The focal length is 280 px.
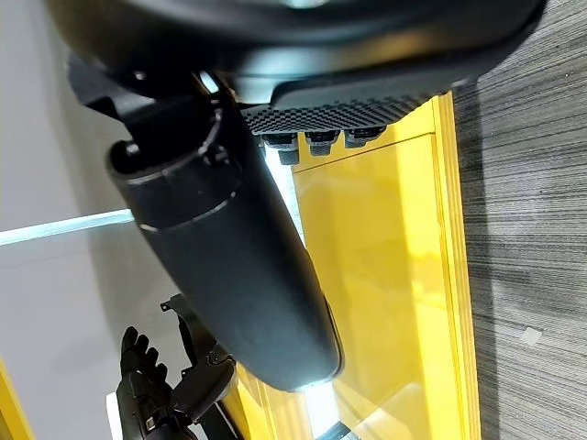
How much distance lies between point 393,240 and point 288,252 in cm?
56.1

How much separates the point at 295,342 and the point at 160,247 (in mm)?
49

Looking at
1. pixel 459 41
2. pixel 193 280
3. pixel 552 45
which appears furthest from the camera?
pixel 552 45

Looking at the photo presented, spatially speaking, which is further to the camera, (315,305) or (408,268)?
(408,268)

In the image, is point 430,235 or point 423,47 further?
point 430,235

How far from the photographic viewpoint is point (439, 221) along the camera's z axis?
50.0 cm

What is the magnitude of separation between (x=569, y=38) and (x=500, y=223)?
34.0 centimetres

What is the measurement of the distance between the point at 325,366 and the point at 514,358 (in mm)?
787

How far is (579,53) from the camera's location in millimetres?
438

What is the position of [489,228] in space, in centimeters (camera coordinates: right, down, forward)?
(44.1, 0.4, 61.9)

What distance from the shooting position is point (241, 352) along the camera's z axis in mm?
84

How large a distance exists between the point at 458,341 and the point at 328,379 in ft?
1.79

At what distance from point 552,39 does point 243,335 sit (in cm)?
68.6

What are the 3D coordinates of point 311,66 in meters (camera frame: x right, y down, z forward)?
(0.003, -0.028, 0.049)

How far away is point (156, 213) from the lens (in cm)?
5.7

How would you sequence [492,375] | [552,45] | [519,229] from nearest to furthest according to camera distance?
[552,45]
[519,229]
[492,375]

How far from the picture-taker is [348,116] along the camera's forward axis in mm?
77

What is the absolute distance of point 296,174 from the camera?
817 millimetres

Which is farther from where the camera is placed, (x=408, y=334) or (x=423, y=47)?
(x=408, y=334)

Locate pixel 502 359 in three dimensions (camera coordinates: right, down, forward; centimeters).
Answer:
(50.7, 32.0, 66.4)

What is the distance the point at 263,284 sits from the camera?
0.07 meters

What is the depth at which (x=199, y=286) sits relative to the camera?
6.8 cm

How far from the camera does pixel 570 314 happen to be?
1.750ft
